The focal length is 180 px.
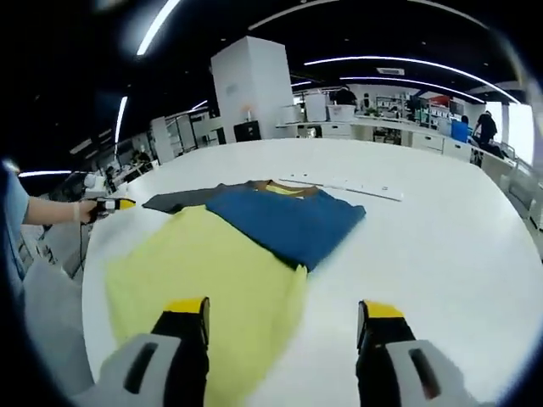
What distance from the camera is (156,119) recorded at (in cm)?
414.5

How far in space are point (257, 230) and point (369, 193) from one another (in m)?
0.230

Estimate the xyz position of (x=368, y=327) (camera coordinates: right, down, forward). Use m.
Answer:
(0.042, 0.053, 0.065)

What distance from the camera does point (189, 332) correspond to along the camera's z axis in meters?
0.060

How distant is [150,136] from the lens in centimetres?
423.6

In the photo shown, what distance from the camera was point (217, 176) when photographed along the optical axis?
0.580 m

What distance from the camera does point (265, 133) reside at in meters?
2.652

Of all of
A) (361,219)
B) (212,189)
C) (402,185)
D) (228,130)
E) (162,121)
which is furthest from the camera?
(162,121)

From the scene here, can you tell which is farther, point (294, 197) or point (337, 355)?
point (294, 197)

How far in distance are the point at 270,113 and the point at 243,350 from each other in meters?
3.078

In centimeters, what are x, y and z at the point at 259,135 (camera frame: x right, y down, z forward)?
(-32.3, -125.5, 255.7)

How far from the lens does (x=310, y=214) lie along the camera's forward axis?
271 mm

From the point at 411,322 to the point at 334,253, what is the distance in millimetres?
129

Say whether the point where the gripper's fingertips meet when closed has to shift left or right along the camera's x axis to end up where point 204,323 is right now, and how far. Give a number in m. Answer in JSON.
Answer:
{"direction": "left", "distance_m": 0.051}

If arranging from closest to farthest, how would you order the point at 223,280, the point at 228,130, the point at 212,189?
the point at 223,280 → the point at 212,189 → the point at 228,130

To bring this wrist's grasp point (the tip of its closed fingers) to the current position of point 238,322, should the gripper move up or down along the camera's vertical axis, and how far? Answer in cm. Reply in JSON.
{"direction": "down", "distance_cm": 4.2}

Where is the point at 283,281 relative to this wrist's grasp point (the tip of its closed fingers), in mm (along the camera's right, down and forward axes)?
(-7, 14, 51)

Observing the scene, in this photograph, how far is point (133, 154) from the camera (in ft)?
13.070

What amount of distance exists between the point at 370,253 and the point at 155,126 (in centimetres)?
648.3

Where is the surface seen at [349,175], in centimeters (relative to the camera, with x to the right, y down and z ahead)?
(17.0, -9.8, 40.5)

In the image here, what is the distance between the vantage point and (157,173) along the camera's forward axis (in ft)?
3.363

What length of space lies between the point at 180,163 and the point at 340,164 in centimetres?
109.9

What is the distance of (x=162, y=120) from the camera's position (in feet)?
14.164

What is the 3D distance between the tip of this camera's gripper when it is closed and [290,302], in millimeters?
41

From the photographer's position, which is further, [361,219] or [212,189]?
[212,189]

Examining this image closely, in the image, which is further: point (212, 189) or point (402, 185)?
point (212, 189)

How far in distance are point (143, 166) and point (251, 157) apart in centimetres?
500.0
